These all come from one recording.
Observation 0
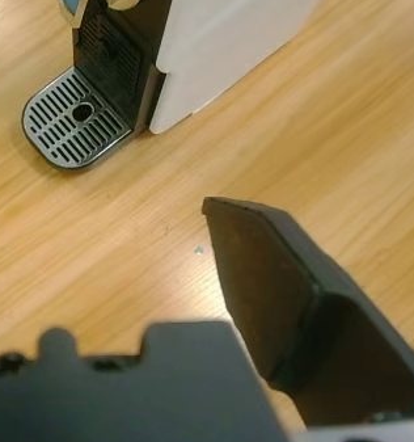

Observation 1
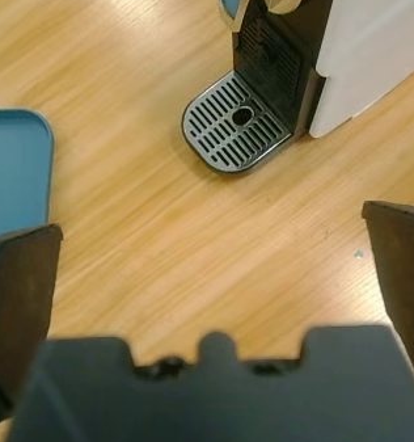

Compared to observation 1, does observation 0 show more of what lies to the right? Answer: Yes.
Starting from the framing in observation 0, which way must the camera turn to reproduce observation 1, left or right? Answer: Left.
